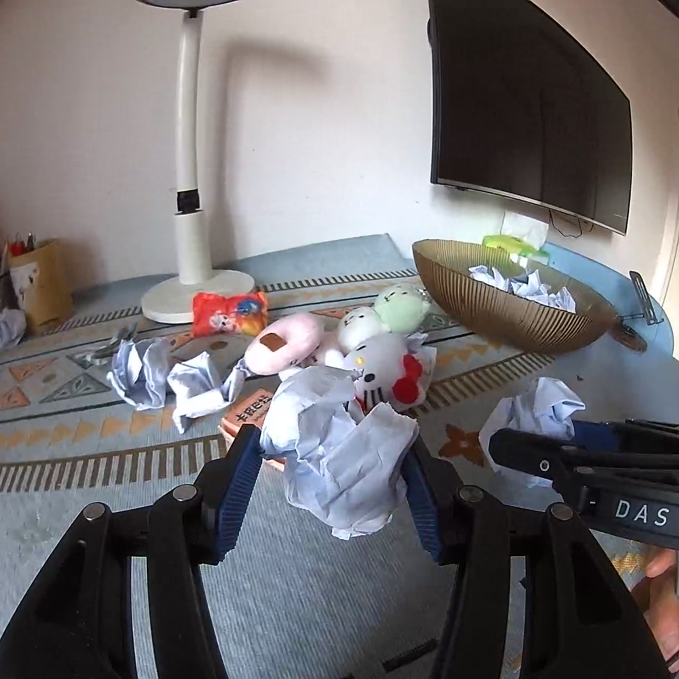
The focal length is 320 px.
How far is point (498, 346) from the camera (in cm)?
31.5
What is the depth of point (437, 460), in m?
0.091
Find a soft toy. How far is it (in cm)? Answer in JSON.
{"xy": [403, 305], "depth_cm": 23.3}
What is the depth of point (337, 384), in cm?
10.9
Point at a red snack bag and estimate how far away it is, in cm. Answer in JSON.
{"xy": [244, 314], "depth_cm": 31.7}
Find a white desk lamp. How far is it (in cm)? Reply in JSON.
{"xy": [168, 303], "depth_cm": 36.2}
